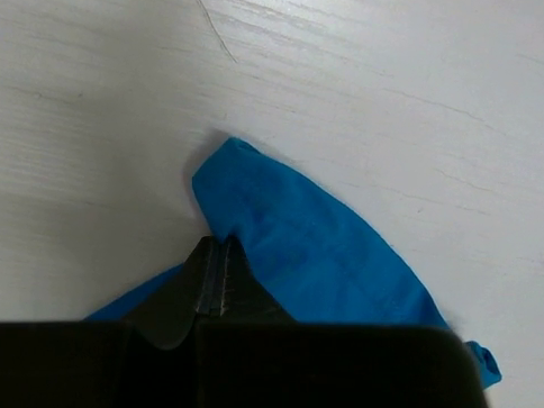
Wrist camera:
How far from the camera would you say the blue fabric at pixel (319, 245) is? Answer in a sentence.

The scene depth at the blue fabric at pixel (319, 245) is 0.16 m.

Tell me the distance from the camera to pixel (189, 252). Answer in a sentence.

Along the camera's viewing axis, pixel (189, 252) is 0.15 m out.

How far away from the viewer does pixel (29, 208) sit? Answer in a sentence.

The z-distance from the camera to pixel (29, 208) is 0.13 m.

